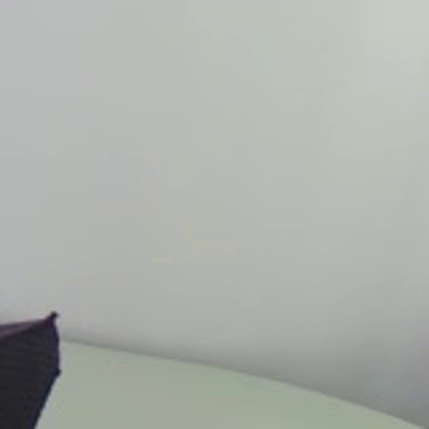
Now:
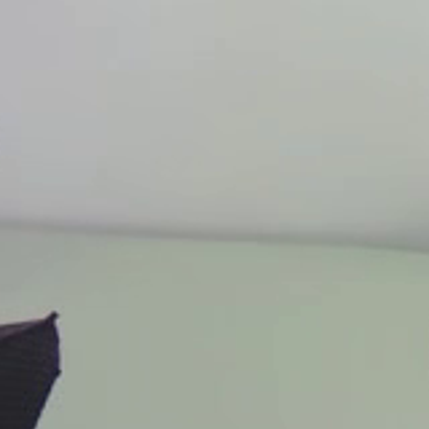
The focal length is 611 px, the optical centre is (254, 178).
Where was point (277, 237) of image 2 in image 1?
[138, 342]
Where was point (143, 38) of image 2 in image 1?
[22, 117]
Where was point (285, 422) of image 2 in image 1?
out of view
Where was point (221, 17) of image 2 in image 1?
[108, 107]
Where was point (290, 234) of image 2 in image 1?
[152, 341]
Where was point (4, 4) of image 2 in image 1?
out of view
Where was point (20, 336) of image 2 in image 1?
on the gripper
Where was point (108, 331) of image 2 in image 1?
out of view
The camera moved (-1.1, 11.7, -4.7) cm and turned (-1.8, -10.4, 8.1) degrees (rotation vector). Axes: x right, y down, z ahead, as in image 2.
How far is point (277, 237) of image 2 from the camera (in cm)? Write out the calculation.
In image 1: (138, 342)
Lens distortion: too large to triangulate
Estimated depth ≈ 83.0 cm
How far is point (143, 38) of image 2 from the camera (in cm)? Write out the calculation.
In image 1: (22, 117)
Lens distortion: too large to triangulate
Estimated depth ≈ 76.8 cm
